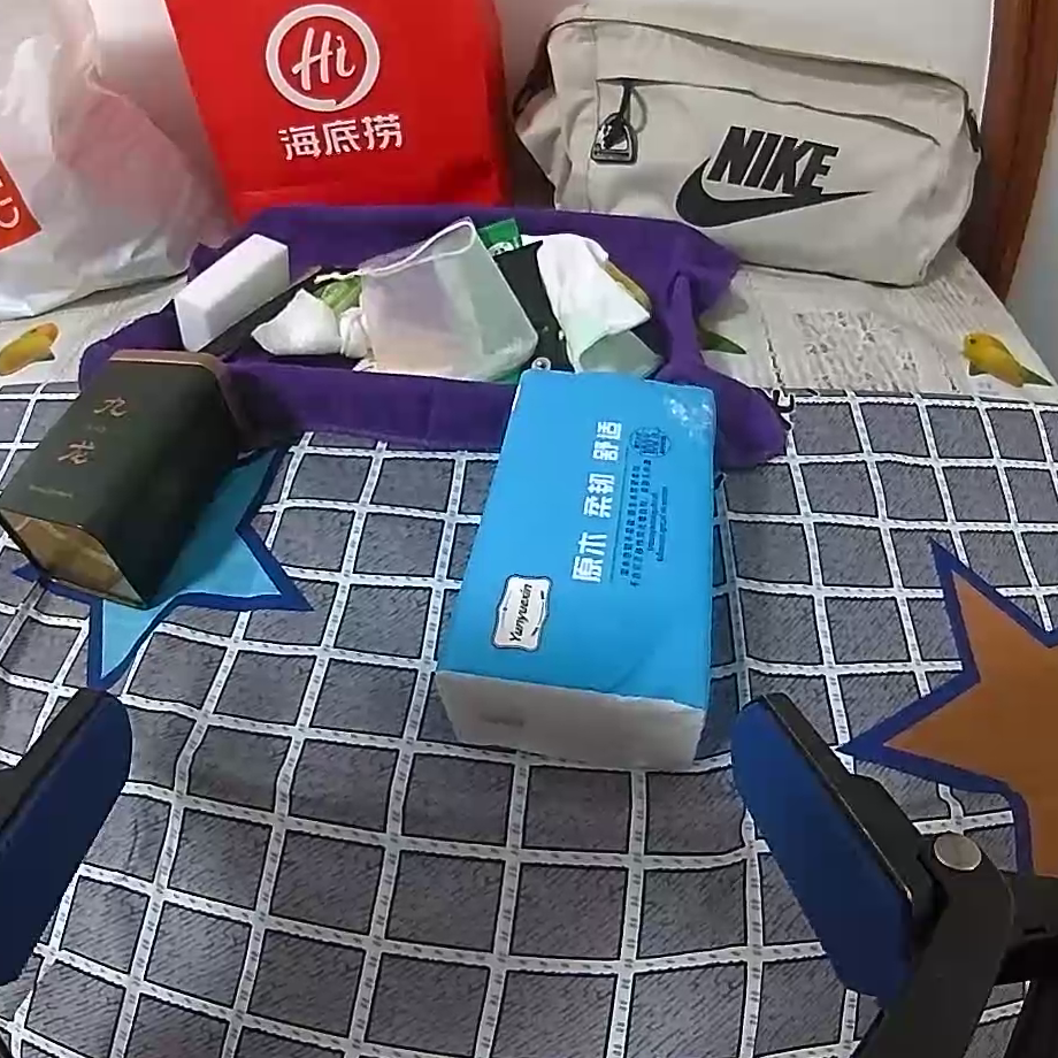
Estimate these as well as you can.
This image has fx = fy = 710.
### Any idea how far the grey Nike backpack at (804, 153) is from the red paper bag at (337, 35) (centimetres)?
33.5 centimetres

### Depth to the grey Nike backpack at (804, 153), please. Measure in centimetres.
39.7 centimetres

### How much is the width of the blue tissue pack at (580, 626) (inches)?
3.3 inches

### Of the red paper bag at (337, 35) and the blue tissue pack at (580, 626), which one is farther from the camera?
The red paper bag

